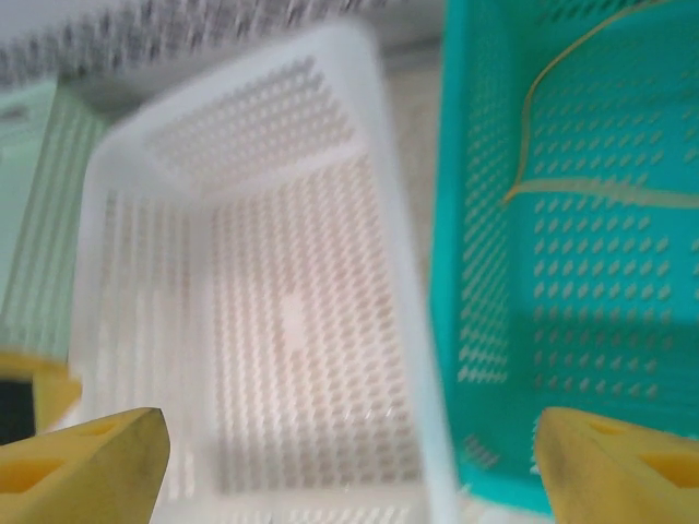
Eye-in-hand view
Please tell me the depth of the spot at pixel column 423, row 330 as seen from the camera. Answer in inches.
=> 8.3
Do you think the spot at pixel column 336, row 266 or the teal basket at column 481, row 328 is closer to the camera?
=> teal basket at column 481, row 328
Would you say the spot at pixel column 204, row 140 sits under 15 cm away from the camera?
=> No.
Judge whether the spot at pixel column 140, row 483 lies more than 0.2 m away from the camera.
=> No.
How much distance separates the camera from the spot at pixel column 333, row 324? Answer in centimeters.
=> 34.3
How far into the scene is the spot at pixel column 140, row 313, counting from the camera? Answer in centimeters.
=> 39.2
